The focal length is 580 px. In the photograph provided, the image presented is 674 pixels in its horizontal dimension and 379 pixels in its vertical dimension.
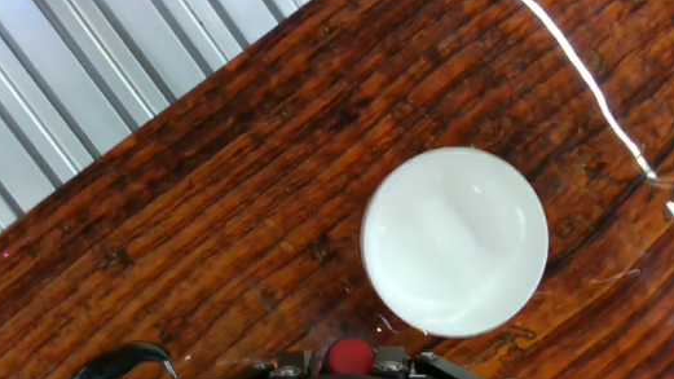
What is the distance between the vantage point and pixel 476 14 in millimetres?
551

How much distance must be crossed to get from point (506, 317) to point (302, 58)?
0.939 feet

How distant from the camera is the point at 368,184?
53.8 cm

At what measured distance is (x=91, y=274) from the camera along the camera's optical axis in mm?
506

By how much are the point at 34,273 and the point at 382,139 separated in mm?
324

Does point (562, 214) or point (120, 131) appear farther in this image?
point (562, 214)

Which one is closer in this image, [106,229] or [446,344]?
[106,229]

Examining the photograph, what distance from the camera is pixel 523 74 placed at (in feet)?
1.827

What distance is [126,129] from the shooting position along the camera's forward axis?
0.512m

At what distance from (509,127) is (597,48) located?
117 millimetres

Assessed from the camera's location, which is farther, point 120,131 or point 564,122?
point 564,122

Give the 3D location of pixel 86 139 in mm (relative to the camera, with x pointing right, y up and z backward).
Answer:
(-215, 43, -508)

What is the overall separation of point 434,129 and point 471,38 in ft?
0.305

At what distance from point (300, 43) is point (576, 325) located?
0.374 metres

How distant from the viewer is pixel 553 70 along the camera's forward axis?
1.839 ft

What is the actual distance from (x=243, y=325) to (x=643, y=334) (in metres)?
0.389

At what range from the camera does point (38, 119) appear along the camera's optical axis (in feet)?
1.651

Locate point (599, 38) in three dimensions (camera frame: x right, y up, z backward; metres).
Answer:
(0.253, 0.146, -0.567)

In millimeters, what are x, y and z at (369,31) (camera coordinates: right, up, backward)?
(30, 144, -538)

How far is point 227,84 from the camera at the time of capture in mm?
522

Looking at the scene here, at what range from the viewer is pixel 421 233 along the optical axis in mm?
527
